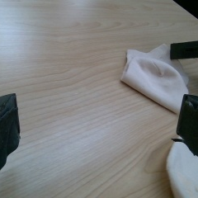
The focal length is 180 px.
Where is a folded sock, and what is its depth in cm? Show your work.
Location: (152, 76)
Edges: (126, 52), (187, 89)
Size in the image = √((187 - 126)² + (89 - 52)²) = 71 px
Actual size ≈ 9.8 cm
Depth = focal length · actual size / size in the image = 180 · 9.8 / 71 = 24.8 cm
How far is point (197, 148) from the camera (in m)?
0.080
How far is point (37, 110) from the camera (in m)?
0.162
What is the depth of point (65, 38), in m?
0.244
